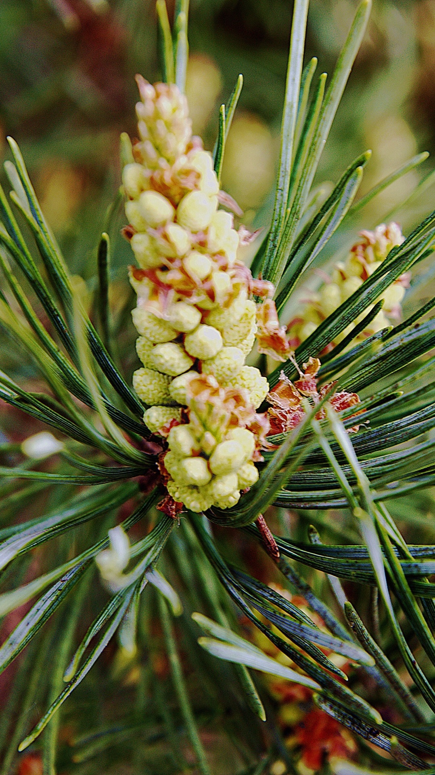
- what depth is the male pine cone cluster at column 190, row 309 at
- approx. 7.7 centimeters
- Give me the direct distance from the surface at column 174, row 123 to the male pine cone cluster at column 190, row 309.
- approx. 1.8 centimeters
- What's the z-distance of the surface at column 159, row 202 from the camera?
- approx. 7.4 centimeters
